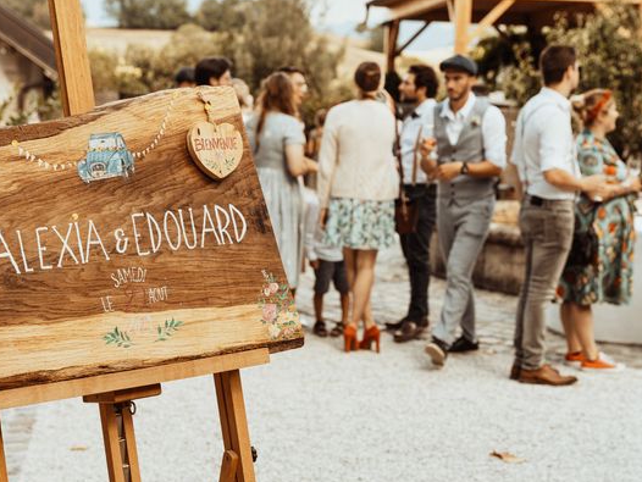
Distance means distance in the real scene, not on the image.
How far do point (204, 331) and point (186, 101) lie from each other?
625 mm

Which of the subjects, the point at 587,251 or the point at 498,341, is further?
the point at 498,341

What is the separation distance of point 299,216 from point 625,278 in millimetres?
2240

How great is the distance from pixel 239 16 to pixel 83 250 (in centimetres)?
5997

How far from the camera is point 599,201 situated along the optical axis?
6549mm

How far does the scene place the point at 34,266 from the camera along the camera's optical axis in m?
2.55

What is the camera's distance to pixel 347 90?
1430 inches

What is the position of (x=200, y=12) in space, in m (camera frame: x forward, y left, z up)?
(68.14, 7.74, 14.69)

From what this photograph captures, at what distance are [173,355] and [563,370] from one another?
15.1 feet

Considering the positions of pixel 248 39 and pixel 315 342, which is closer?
pixel 315 342

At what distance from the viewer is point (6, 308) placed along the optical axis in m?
2.49

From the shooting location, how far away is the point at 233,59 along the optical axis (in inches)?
1494

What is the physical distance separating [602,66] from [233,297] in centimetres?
1117

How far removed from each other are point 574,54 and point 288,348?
3955mm

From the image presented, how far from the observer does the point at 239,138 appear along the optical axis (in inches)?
115

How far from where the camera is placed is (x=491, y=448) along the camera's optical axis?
513cm

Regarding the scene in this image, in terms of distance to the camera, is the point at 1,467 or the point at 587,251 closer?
the point at 1,467

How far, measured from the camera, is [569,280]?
22.2 feet

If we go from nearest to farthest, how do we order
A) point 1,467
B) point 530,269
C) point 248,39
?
point 1,467, point 530,269, point 248,39

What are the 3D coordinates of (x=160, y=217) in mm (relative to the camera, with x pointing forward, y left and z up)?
(2768, 420, 61)

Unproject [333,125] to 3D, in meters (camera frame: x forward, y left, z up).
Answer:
(7.13, -0.09, 0.78)

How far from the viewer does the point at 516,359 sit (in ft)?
21.5

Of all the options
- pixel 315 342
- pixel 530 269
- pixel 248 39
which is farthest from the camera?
pixel 248 39
